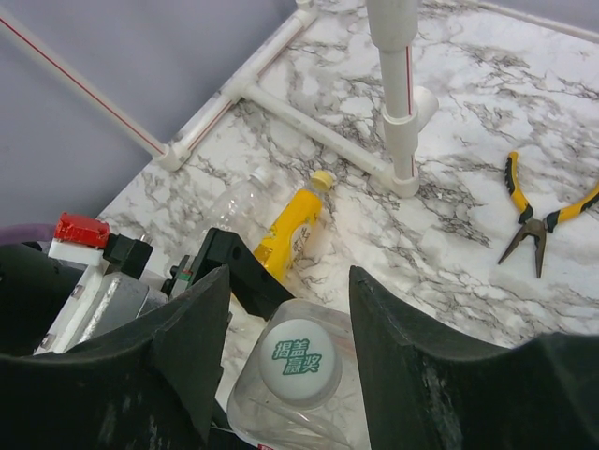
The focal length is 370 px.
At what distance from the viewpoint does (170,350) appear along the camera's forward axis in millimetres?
82

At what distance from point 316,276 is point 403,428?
434 millimetres

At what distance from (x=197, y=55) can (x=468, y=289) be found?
23.97 inches

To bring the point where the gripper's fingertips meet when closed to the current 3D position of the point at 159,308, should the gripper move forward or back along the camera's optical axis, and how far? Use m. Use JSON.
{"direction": "back", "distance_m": 0.048}

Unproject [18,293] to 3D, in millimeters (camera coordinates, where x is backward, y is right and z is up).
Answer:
(-178, -140, -32)

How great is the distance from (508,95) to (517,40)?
0.101 metres

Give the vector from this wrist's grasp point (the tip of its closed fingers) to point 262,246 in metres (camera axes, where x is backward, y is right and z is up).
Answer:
(-0.312, -0.044, -0.004)

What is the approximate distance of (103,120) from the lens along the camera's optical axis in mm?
628

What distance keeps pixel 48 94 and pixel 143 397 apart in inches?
25.14

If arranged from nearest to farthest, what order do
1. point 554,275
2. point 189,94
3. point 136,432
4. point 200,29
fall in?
point 136,432 < point 554,275 < point 200,29 < point 189,94

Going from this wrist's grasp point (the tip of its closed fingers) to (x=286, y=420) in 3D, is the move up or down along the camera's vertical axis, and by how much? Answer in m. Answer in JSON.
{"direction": "down", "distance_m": 0.070}

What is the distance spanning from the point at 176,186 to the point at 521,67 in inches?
22.66

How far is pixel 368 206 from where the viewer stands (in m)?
0.517

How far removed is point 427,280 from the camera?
454mm

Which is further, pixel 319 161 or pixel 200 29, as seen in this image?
pixel 200 29

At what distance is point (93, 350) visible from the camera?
7.2 cm

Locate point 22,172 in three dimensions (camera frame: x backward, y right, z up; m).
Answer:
(-0.583, -0.450, 0.088)

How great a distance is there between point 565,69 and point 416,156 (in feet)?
0.763

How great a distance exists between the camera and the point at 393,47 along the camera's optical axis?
26.9cm

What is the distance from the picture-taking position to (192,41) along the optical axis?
65.9 cm

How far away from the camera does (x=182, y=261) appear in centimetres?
21.3

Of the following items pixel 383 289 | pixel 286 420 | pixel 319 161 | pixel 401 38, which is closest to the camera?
pixel 383 289

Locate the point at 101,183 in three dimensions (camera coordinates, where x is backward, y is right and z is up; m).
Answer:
(-0.689, -0.380, 0.084)

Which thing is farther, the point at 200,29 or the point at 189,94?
the point at 189,94

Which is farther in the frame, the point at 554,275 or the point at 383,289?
the point at 554,275

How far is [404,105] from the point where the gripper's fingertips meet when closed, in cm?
24.4

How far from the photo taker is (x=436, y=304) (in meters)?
0.440
